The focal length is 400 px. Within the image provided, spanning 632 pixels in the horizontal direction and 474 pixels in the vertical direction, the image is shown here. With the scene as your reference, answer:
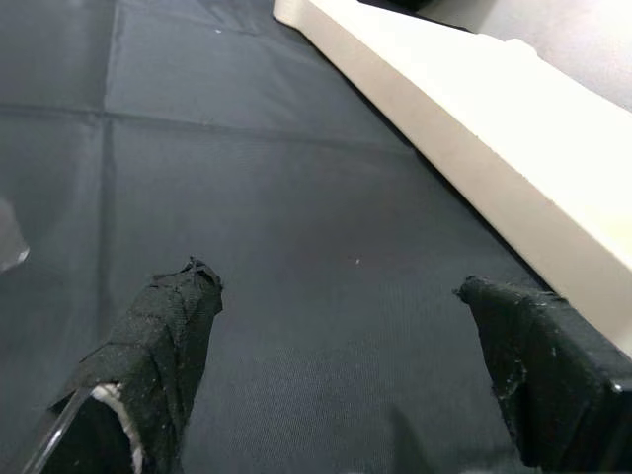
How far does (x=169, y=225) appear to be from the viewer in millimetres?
182

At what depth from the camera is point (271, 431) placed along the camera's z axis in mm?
130

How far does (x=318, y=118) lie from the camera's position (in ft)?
0.974

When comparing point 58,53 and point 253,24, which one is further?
point 253,24

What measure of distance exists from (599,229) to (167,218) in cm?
21.7

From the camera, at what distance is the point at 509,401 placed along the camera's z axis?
82 mm

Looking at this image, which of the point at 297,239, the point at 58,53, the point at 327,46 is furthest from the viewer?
the point at 327,46

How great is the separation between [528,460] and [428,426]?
0.077 m

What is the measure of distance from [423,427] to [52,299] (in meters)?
0.141

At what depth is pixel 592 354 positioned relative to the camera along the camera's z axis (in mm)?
64

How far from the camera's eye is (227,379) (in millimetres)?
138

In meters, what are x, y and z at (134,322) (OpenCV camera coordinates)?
(-0.032, 0.015, 0.069)

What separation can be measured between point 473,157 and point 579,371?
22.5 centimetres

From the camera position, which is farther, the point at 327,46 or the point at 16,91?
the point at 327,46

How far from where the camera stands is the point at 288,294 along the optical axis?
17.4cm

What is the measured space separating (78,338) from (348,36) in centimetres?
33.7

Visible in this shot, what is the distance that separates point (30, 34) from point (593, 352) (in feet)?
1.169

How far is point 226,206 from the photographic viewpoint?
20.3cm

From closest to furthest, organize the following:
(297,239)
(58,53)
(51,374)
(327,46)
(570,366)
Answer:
1. (570,366)
2. (51,374)
3. (297,239)
4. (58,53)
5. (327,46)

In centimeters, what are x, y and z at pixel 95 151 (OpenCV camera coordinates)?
(-11.5, -4.3, 20.4)

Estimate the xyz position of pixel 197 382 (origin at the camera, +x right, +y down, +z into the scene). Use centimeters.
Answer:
(-2.5, 3.0, 8.3)

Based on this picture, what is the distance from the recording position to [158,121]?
238mm

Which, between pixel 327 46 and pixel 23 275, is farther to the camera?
pixel 327 46
